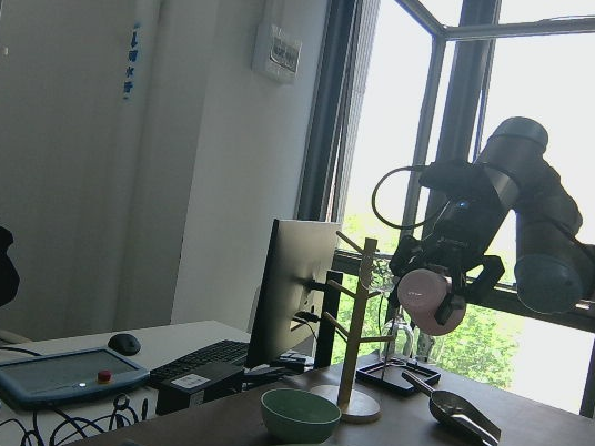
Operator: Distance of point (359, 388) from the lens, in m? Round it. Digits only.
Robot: 1.1
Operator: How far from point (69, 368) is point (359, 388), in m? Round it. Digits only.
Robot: 0.7
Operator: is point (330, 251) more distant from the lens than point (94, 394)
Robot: Yes.
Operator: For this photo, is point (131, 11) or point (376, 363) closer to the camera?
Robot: point (376, 363)
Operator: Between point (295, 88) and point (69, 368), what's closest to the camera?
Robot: point (69, 368)
